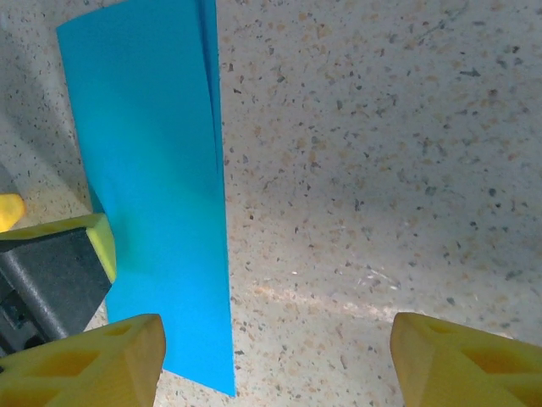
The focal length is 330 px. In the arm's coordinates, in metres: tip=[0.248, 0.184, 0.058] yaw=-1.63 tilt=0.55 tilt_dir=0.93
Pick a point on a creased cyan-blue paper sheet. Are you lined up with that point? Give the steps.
Creased cyan-blue paper sheet: at (140, 58)
Spot straight below the gripper: (331, 273)
Offset right in the image ≈ -0.098 m
Offset up in the image ≈ 0.095 m
Image right, in the arm's axes = (cos(yaw), sin(yaw)) = (cos(-1.63), sin(-1.63)) = (-0.059, -0.998)
Image up, in the arm's axes = (-sin(yaw), cos(yaw)) = (0.998, -0.059)
Move = offset right × image right + offset up × image up = -0.098 × (-0.059, -0.998) + 0.095 × (0.998, -0.059) = (0.101, 0.092) m
Goal = tip + move = (0.248, 0.184) + (0.101, 0.092) = (0.349, 0.276) m
Distance to move = √(0.101² + 0.092²) = 0.137 m
Lined up (within 0.02 m)? 0.137 ≥ 0.02, so no
